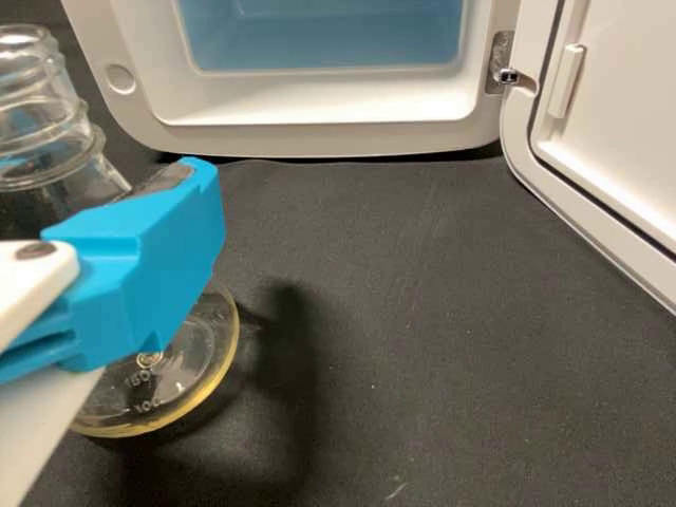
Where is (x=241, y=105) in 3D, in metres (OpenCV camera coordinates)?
(-0.065, -0.106, 0.327)

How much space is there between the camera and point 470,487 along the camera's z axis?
0.523 ft

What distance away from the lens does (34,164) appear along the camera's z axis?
0.12 metres

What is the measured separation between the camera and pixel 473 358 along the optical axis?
0.20 m

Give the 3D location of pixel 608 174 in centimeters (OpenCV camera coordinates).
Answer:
(13.0, -3.7, 21.9)

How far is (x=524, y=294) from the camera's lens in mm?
219

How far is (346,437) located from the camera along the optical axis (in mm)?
175

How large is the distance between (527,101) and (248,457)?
0.22 meters

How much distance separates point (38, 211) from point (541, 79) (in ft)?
0.75

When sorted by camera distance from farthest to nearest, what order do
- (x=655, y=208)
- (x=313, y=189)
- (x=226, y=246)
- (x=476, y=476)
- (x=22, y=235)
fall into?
1. (x=313, y=189)
2. (x=226, y=246)
3. (x=655, y=208)
4. (x=476, y=476)
5. (x=22, y=235)

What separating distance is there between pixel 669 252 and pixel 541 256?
0.05 m

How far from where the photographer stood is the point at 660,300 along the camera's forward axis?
0.677ft

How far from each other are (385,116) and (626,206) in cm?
15.0

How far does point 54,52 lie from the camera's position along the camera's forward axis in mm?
123

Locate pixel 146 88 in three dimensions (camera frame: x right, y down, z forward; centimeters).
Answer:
(-12.1, -10.8, 30.1)

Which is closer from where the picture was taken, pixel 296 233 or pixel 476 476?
pixel 476 476

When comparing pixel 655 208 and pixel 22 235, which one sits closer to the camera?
pixel 22 235

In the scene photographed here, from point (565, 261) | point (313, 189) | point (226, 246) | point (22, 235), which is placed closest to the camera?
point (22, 235)

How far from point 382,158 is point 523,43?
0.11m

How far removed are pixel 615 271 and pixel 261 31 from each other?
0.35 meters

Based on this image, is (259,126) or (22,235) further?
(259,126)

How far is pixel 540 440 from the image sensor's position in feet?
0.55

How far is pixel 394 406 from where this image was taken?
18.3cm
